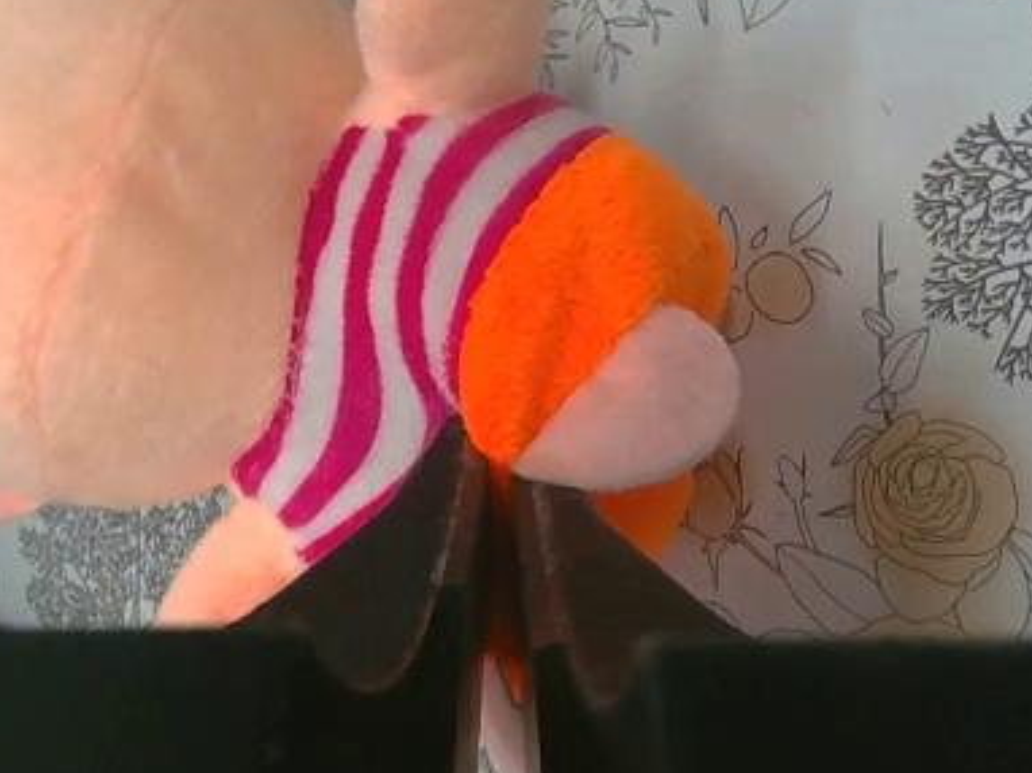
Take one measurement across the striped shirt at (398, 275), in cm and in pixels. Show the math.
Actual size ≈ 6.8 cm
Edges: (275, 511), (481, 118)
Apparent size = √((481 - 275)² + (511 - 118)²) = 444 px
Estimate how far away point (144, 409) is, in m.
0.153
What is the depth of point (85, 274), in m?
0.144
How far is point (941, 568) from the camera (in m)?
0.175
